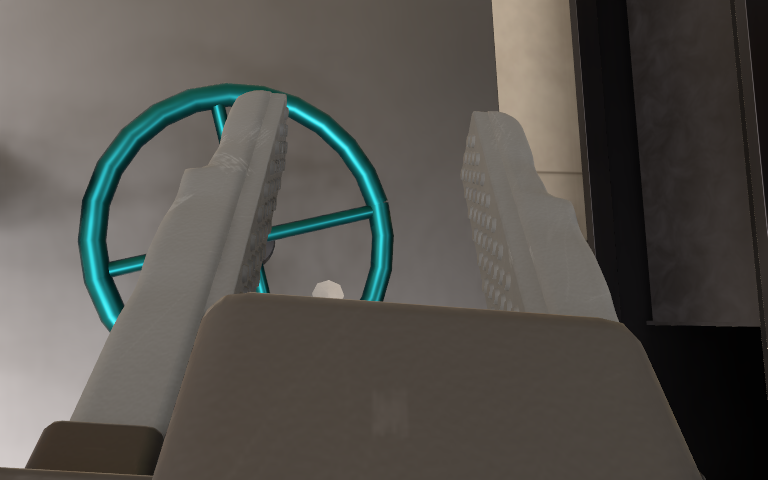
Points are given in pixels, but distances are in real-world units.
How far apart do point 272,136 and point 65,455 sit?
0.269ft

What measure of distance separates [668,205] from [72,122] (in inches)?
50.66

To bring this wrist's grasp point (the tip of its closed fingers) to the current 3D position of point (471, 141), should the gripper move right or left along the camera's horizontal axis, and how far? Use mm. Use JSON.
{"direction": "right", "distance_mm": 20}

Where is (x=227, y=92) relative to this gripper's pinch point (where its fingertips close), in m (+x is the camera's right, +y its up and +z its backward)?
(-0.125, 0.096, -0.423)

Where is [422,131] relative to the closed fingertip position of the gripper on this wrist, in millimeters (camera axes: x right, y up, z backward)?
(46, 100, -668)

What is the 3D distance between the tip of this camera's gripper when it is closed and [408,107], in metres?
0.676

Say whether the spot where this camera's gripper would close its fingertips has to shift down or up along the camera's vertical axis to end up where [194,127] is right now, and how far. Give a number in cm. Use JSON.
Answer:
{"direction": "up", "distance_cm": 8.8}

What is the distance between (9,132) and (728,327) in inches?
64.49

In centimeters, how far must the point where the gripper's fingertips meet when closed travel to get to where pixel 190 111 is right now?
44.7

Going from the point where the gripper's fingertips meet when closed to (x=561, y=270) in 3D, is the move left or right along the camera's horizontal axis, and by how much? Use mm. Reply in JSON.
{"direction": "right", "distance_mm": 29}

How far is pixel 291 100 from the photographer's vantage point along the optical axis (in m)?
0.612

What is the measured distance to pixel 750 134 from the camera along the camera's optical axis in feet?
4.033

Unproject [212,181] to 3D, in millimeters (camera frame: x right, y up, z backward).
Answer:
(-29, 10, -125)

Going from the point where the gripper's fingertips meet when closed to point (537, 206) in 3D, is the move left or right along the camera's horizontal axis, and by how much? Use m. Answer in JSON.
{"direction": "right", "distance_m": 0.029}

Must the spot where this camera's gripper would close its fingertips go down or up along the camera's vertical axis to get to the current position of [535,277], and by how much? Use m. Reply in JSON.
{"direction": "down", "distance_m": 0.030}

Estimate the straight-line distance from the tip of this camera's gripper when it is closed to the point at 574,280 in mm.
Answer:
71

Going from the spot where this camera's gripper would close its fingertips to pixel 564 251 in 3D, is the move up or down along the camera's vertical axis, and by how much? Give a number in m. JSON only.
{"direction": "down", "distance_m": 0.026}

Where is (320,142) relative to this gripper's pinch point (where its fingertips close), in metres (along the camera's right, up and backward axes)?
(-0.066, 0.081, -0.614)

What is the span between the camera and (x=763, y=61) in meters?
1.238

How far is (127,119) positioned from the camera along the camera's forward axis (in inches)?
27.55
